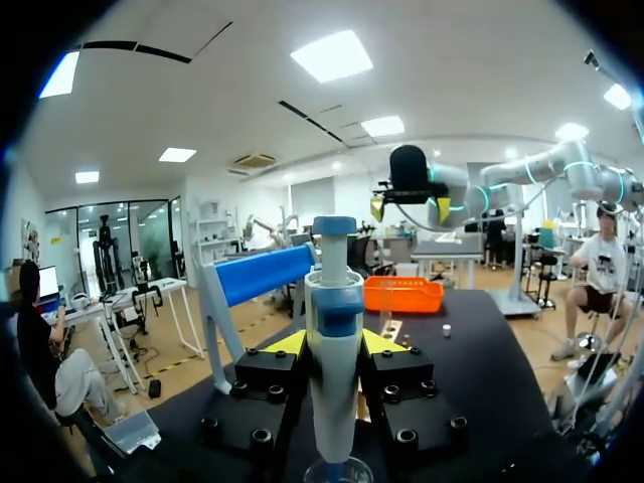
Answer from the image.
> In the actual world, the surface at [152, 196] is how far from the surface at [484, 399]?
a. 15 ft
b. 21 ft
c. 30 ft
b
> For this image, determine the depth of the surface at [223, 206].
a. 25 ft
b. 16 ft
b
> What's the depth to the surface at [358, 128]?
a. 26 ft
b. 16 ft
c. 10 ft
c
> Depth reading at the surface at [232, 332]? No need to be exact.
1 ft
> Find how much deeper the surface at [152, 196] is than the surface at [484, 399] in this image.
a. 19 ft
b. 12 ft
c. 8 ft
b
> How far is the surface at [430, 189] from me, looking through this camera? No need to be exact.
1 ft
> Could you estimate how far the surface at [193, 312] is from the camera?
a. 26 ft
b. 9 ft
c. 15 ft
b
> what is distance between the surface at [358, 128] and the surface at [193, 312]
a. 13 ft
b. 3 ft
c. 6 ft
a
